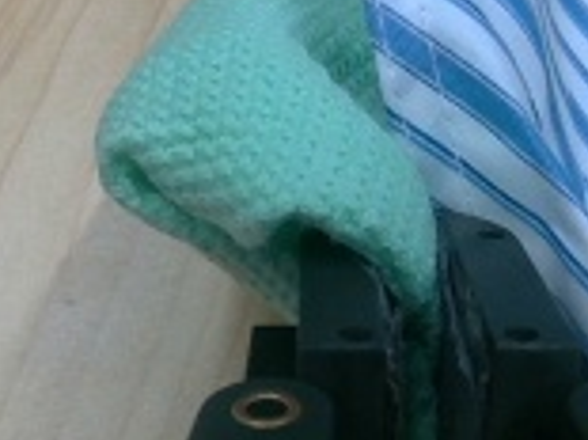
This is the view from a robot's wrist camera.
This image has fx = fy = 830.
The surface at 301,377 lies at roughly 7.9 cm from the camera.
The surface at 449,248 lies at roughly 9.8 cm from the camera.
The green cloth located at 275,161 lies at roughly 9.2 cm from the camera.
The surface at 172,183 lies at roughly 9.5 cm from the camera.
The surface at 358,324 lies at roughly 8.3 cm from the camera.
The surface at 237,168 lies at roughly 9.2 cm from the camera.
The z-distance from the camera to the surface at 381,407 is 8.0 cm.
